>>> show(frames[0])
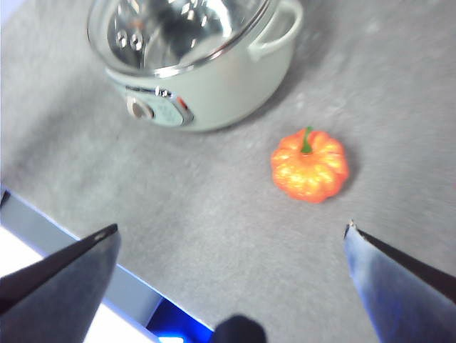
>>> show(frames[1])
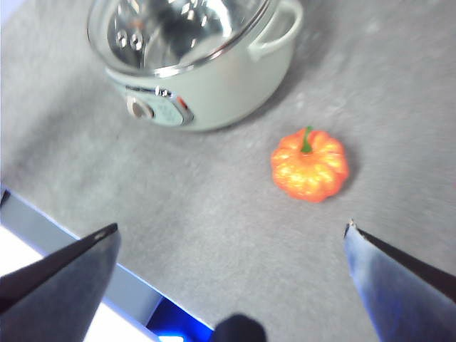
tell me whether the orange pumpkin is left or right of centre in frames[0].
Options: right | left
right
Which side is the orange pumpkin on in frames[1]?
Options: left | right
right
